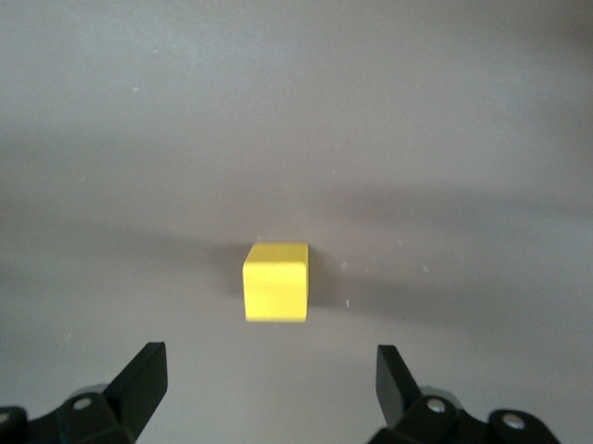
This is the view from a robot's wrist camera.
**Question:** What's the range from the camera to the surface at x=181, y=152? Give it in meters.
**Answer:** Around 0.303 m.

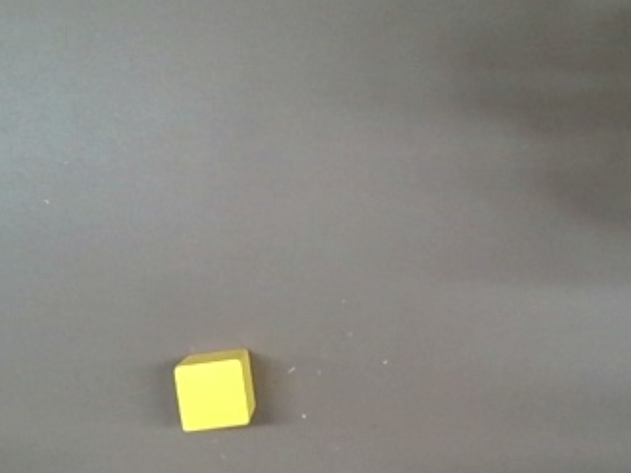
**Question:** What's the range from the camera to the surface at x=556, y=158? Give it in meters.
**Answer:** Around 0.572 m.

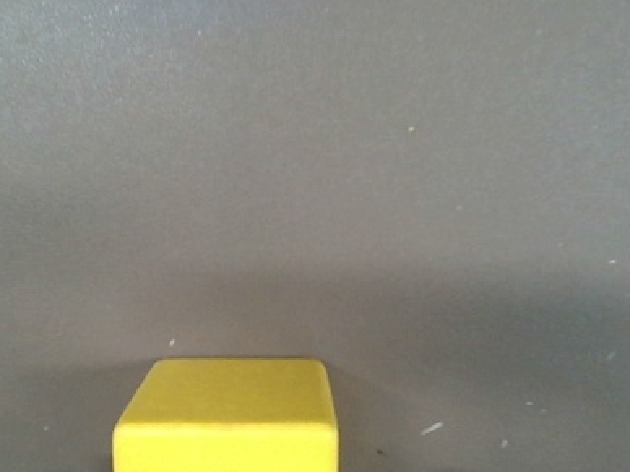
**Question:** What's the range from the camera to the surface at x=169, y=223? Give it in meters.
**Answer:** Around 0.173 m.

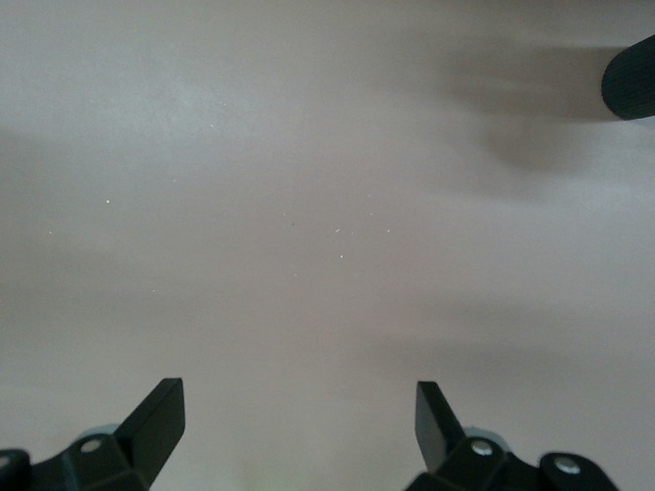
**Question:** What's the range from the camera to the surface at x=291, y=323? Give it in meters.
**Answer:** Around 0.601 m.

